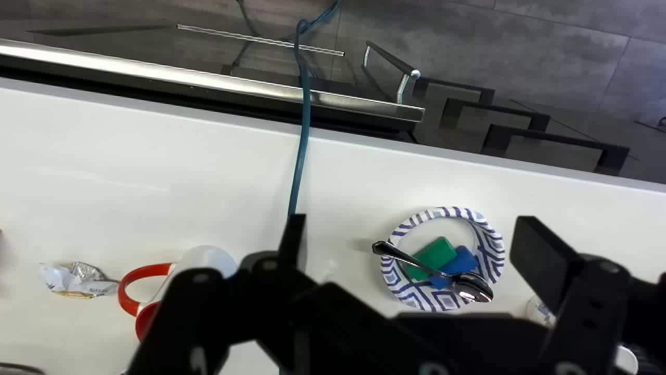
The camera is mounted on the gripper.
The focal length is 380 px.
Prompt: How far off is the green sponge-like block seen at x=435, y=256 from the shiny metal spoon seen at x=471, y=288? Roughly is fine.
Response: around 2 in

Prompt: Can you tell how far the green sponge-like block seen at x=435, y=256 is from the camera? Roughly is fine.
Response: around 19 in

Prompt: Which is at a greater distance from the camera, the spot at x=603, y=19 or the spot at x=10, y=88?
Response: the spot at x=603, y=19

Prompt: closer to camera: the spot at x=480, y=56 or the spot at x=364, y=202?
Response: the spot at x=364, y=202

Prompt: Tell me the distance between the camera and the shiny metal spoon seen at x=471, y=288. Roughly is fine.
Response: around 18 in

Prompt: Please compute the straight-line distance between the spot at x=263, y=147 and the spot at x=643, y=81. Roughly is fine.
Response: around 55 in

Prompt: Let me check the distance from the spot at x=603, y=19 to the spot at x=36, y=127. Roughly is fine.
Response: around 57 in

